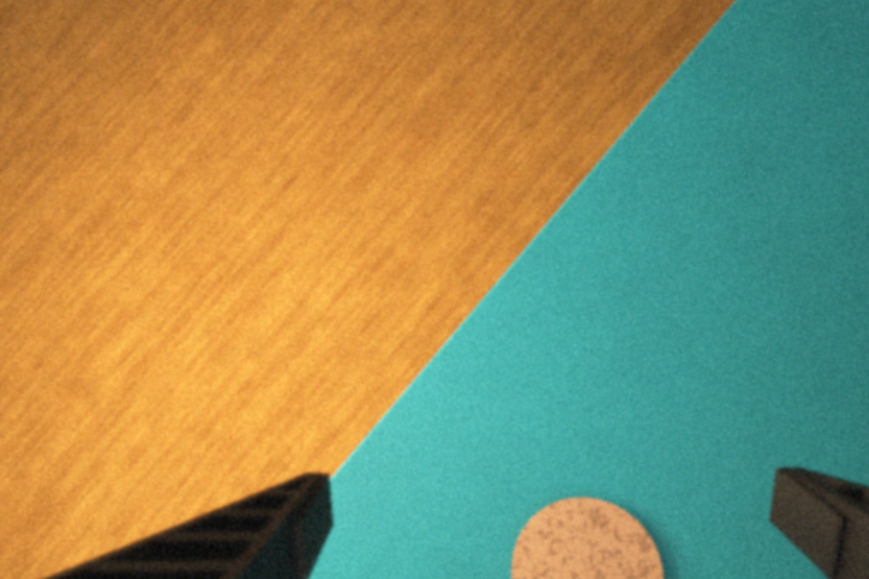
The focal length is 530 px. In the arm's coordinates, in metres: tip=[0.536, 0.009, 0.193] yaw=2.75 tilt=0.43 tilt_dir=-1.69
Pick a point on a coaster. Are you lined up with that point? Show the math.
Coaster: at (587, 571)
Where the gripper would land: (542, 469)
Offset right in the picture ≈ 0.024 m
Offset up in the picture ≈ -0.058 m
Picture right, in the arm's axes = (cos(yaw), sin(yaw)) = (cos(2.75), sin(2.75)) = (-0.924, 0.382)
Picture up, in the arm's axes = (-sin(yaw), cos(yaw)) = (-0.382, -0.924)
Move = offset right · picture right + offset up · picture up = 0.024 · (-0.924, 0.382) + (-0.058) · (-0.382, -0.924) = (0.000, 0.063) m
Goal = tip + move = (0.536, 0.009) + (0.000, 0.063) = (0.536, 0.072) m
Distance to move = √(0.000² + 0.063²) = 0.063 m
Lined up (within 0.02 m)? 0.063 ≥ 0.02, so no
